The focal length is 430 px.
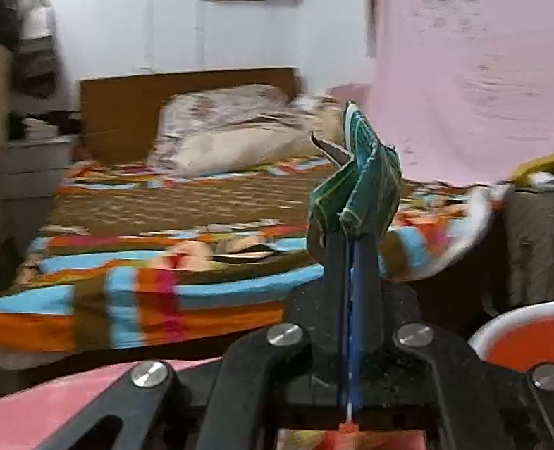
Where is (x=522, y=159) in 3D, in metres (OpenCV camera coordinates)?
(0.797, -0.193, 1.242)

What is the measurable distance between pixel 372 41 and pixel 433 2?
499 millimetres

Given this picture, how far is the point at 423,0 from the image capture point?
1.553 meters

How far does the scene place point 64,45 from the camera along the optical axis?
7.497 ft

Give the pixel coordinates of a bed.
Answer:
[189,248]

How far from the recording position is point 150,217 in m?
1.398

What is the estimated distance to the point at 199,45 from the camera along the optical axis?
2570 millimetres

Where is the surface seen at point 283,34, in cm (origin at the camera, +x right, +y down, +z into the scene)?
(2.0, -127.6, 272.4)

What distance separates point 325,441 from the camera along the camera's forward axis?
9.34 inches

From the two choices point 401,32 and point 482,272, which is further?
point 401,32

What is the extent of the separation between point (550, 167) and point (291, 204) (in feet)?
2.698

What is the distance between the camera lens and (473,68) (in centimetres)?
138.2

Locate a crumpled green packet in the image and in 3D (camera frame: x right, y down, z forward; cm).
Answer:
(357,178), at (2.4, -1.4, 12.5)

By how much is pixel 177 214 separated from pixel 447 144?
1045mm

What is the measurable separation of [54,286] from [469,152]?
1.403 metres

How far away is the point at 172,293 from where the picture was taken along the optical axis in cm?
73.2

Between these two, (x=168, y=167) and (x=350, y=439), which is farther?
(x=168, y=167)

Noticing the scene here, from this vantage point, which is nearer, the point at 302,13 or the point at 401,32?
the point at 401,32

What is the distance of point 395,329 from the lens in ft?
0.274

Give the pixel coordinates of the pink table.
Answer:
(4,426)
